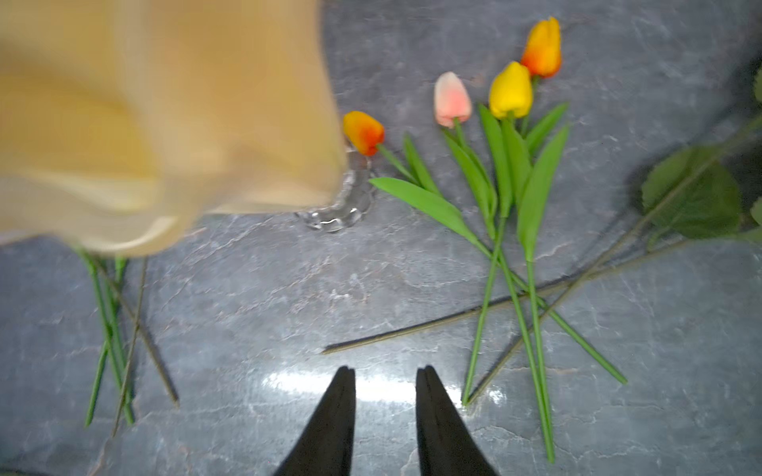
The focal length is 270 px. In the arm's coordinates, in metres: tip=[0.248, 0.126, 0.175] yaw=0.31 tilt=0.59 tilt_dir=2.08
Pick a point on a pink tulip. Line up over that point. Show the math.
Pink tulip: pixel (453, 98)
Where the gripper would land: (406, 308)
Error right in the image: about 0.044 m
Error up in the image: about 0.183 m
Image right, in the arm's axes = (cos(yaw), sin(yaw)) = (cos(0.31), sin(0.31)) = (0.952, 0.305)
Image up, in the arm's axes = (-sin(yaw), cos(yaw)) = (-0.305, 0.952)
Move = error right * image right + error up * image up = 0.044 * (0.952, 0.305) + 0.183 * (-0.305, 0.952) = (-0.014, 0.188) m
Goal = tip + move = (0.248, 0.126) + (-0.014, 0.188) = (0.234, 0.314) m
Length of the move = sqrt((-0.014)^2 + 0.188^2) = 0.189 m
Lined up before moving (within 0.02 m)? 0.189 >= 0.02, so no
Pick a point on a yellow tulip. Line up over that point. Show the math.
Yellow tulip: pixel (510, 90)
Where the gripper would land: (406, 308)
Error right in the image: about 0.093 m
Error up in the image: about 0.183 m
Image right, in the arm's axes = (cos(yaw), sin(yaw)) = (cos(0.31), sin(0.31)) = (0.952, 0.305)
Image up, in the arm's axes = (-sin(yaw), cos(yaw)) = (-0.305, 0.952)
Move = error right * image right + error up * image up = 0.093 * (0.952, 0.305) + 0.183 * (-0.305, 0.952) = (0.033, 0.203) m
Goal = tip + move = (0.248, 0.126) + (0.033, 0.203) = (0.281, 0.329) m
Length of the move = sqrt(0.033^2 + 0.203^2) = 0.206 m
Lined up before moving (within 0.02 m)? 0.206 >= 0.02, so no
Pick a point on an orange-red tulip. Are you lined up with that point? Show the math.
Orange-red tulip: pixel (364, 133)
Where the gripper would land: (406, 308)
Error right in the image: about -0.039 m
Error up in the image: about 0.154 m
Image right, in the arm's axes = (cos(yaw), sin(yaw)) = (cos(0.31), sin(0.31)) = (0.952, 0.305)
Image up, in the arm's axes = (-sin(yaw), cos(yaw)) = (-0.305, 0.952)
Move = error right * image right + error up * image up = -0.039 * (0.952, 0.305) + 0.154 * (-0.305, 0.952) = (-0.084, 0.135) m
Goal = tip + move = (0.248, 0.126) + (-0.084, 0.135) = (0.164, 0.261) m
Length of the move = sqrt((-0.084)^2 + 0.135^2) = 0.159 m
Lined up (within 0.02 m)? 0.159 >= 0.02, so no
